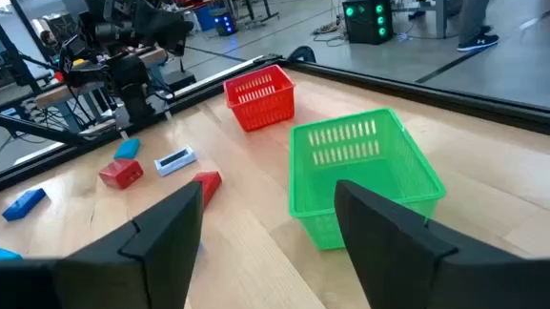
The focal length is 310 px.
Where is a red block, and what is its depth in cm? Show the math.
Location: (123, 171)
Edges: (106, 184), (136, 162)
Apparent size = sqrt((136 - 106)^2 + (184 - 162)^2) = 37 px
True size ≈ 6.3 cm
Depth = focal length * true size / apparent size = 310 * 6.3 / 37 = 52.8 cm
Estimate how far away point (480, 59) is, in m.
2.384
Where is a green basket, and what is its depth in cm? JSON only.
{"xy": [357, 148], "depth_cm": 35.2}
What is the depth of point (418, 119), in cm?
40.3
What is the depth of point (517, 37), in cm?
250.8
